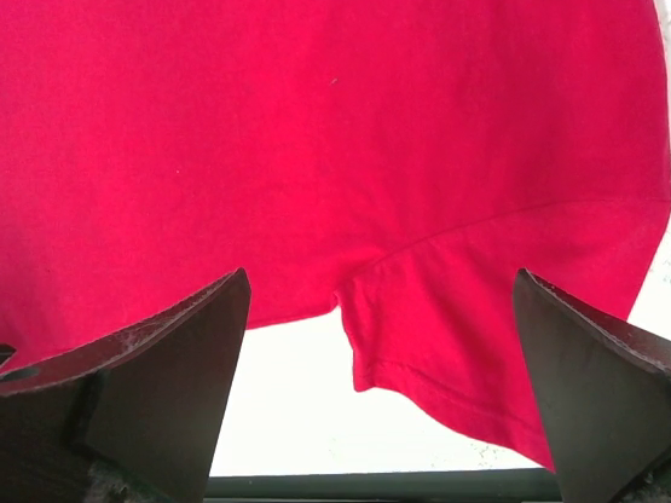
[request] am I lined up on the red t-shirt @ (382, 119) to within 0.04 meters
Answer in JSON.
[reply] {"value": false}
